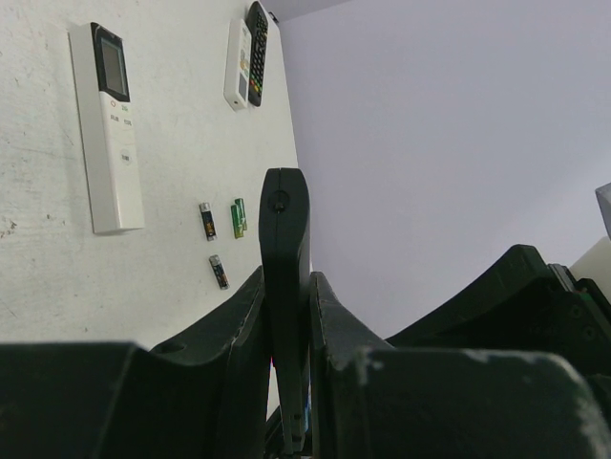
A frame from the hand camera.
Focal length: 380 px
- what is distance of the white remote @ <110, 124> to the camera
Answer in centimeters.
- 26.7 centimeters
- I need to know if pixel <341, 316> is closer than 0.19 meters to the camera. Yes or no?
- Yes
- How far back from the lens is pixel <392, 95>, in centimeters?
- 78.4 centimeters
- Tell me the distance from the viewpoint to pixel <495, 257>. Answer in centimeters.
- 74.1 centimeters
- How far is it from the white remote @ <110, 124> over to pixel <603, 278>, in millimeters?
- 305 millimeters
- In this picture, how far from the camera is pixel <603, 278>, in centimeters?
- 16.0 centimeters
